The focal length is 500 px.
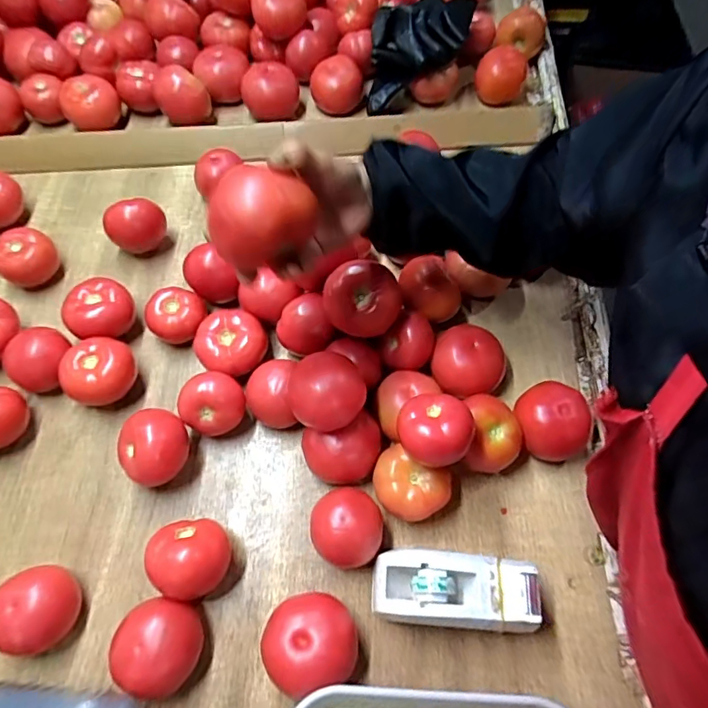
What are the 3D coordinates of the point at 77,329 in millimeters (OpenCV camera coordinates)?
(-311, -28, 561)

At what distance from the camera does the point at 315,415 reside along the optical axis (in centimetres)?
46.7

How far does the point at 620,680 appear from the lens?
44.4 cm

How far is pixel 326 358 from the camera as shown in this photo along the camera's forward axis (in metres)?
0.483

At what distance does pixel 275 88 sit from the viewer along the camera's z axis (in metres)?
0.746

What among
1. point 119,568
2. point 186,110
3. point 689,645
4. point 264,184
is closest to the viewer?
point 689,645

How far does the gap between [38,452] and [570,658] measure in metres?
0.579

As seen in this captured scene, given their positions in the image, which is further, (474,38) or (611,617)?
(474,38)

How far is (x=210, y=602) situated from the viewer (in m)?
0.479

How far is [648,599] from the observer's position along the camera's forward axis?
29.0 centimetres

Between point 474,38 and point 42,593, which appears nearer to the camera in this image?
point 42,593

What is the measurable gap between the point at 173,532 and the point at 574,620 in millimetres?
382

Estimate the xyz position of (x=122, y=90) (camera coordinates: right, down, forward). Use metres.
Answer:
(-0.353, -0.401, 0.757)

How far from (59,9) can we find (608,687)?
1175mm

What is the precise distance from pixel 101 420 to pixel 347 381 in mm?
298

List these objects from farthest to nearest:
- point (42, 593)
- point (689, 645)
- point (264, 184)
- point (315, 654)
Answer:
point (42, 593) → point (315, 654) → point (264, 184) → point (689, 645)

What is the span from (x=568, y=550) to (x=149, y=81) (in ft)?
2.737

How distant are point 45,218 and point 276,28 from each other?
45.6 cm

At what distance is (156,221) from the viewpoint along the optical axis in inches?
25.00

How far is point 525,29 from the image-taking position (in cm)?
77.5

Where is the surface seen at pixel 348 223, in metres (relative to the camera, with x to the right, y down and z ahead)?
(-0.005, -0.111, 0.426)

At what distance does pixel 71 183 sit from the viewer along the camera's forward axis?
2.382 feet

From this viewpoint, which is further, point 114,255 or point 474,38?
point 474,38
